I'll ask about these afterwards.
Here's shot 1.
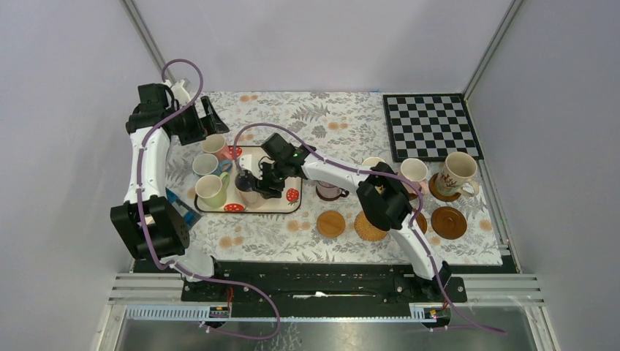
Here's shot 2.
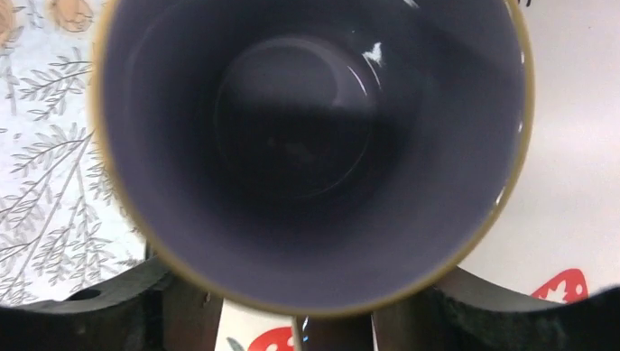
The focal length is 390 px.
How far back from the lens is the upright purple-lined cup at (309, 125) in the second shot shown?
14.5 cm
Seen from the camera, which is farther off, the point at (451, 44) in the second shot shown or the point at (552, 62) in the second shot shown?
The point at (552, 62) in the second shot shown
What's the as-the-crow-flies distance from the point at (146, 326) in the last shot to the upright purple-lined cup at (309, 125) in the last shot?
9.4 cm
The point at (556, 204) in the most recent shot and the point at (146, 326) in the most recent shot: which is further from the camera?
The point at (556, 204) in the most recent shot
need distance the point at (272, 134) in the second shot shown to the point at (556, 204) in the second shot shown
15.4 cm
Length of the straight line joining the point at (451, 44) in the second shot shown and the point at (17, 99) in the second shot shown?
19.7 cm
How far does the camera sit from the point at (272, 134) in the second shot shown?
14.6 cm
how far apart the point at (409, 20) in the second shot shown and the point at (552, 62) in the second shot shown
13.8 cm
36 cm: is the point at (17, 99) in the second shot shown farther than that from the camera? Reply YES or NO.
NO
